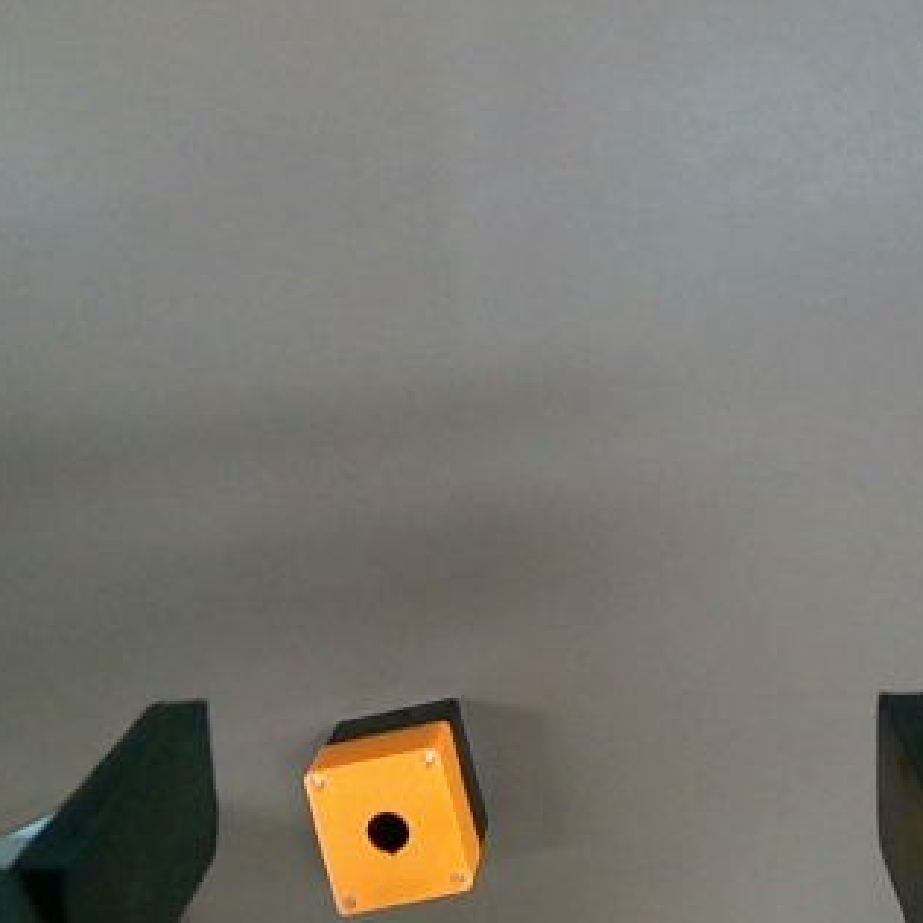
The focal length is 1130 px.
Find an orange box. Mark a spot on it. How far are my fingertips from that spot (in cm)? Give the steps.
Where the fingertips would meet: pixel (546, 714), depth ≈ 16.4 cm
Orange box: pixel (395, 801), depth ≈ 57.6 cm
Ahead = object depth − fingertip depth = 57.6 − 16.4 = 41.2 cm
Right of the fingertips ≈ -10.4 cm
Down from the fingertips ≈ 19.6 cm
Straight-line distance = √(ahead² + right² + down²) = √(41.2² + (-10.4)² + 19.6²) = 46.8 cm
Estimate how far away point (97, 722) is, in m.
0.65
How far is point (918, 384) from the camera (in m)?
0.62
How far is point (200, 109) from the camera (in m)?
0.62
